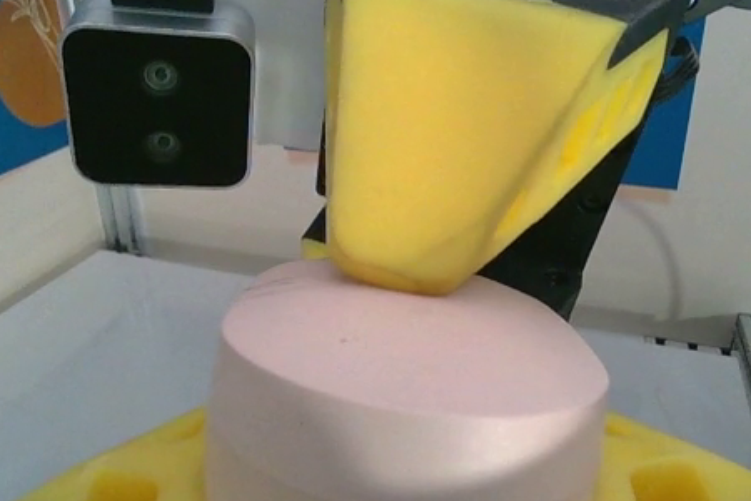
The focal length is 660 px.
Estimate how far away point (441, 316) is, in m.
0.070
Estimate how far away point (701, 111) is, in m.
0.595
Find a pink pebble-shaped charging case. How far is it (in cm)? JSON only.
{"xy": [403, 441], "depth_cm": 5.1}
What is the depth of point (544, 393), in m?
0.059
